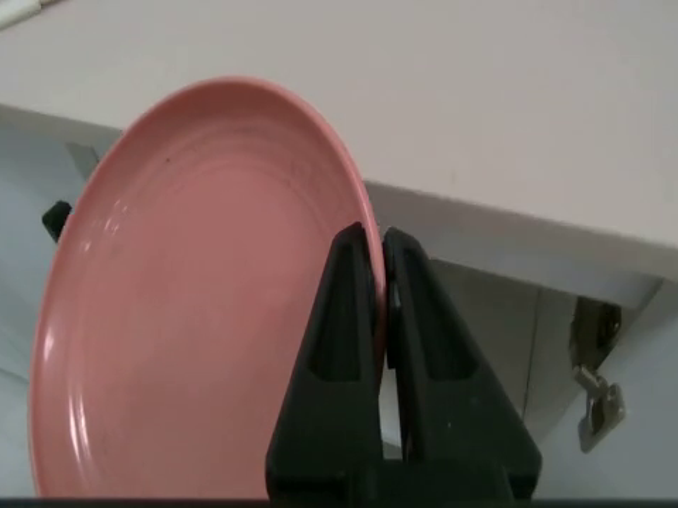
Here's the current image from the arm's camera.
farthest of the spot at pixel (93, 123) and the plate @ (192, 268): spot at pixel (93, 123)
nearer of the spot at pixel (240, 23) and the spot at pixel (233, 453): spot at pixel (233, 453)
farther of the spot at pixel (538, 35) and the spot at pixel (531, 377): spot at pixel (531, 377)
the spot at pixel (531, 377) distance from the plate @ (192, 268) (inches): 17
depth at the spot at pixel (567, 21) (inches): 13
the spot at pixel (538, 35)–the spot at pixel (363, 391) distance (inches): 13
